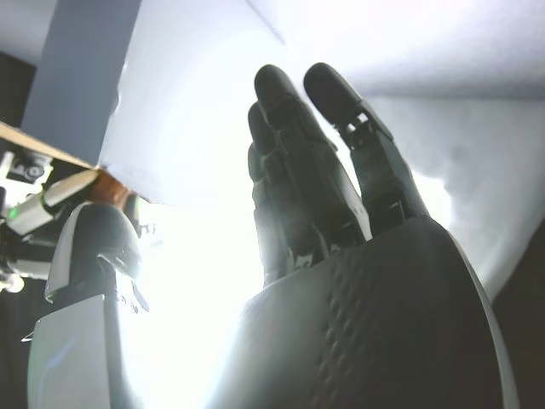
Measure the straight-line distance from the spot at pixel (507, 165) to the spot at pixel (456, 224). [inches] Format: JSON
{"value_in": 2.9}
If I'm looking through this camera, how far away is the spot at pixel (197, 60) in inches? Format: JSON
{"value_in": 8.4}
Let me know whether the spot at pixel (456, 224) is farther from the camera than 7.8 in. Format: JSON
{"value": true}
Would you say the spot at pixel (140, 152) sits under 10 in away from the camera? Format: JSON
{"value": true}
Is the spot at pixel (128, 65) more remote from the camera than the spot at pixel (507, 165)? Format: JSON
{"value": false}
